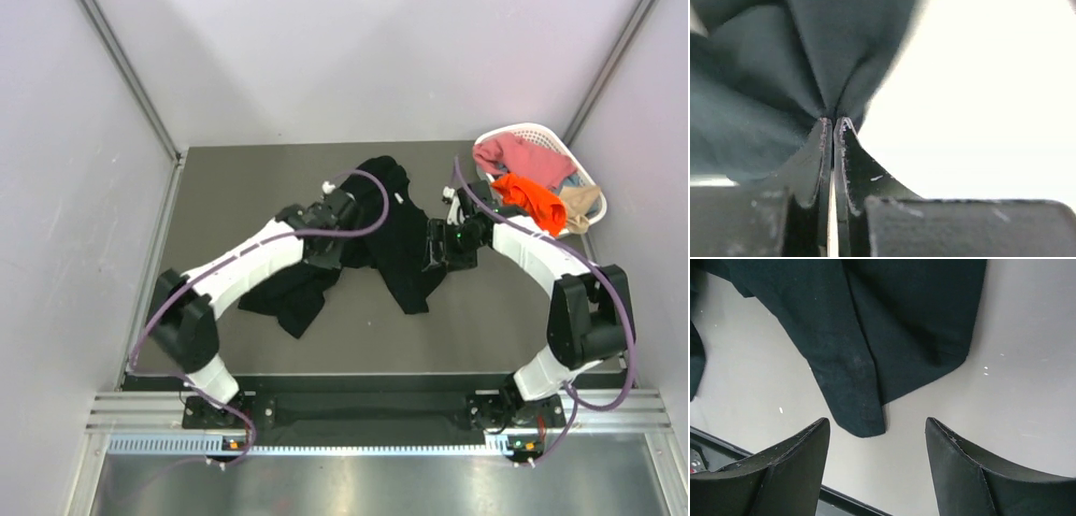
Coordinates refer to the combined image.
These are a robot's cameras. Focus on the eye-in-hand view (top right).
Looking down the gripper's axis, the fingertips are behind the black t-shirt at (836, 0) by 9.6 centimetres.
